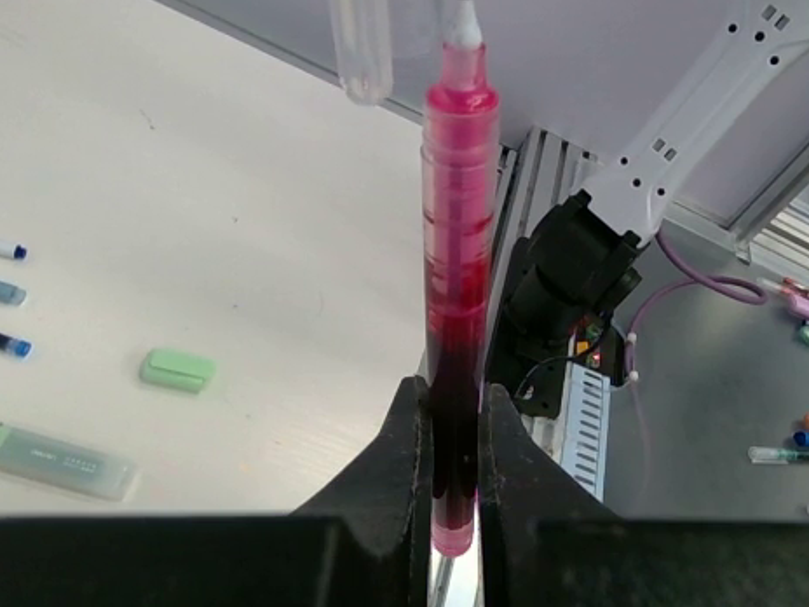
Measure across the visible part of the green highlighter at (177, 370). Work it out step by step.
Actual span: about 4.4 cm
Endpoints: (143, 362), (211, 378)
Span in the image = sqrt((211 - 143)^2 + (378 - 362)^2) = 70 px
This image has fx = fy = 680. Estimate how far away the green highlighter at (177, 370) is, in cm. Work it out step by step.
Depth = focal length * actual span / span in the image = 680 * 4.4 / 70 = 42.7 cm
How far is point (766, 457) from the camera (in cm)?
63.7
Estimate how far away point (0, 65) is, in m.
0.568
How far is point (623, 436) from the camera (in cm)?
59.1
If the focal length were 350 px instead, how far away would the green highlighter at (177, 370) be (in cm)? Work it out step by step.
Depth = focal length * actual span / span in the image = 350 * 4.4 / 70 = 22.0 cm
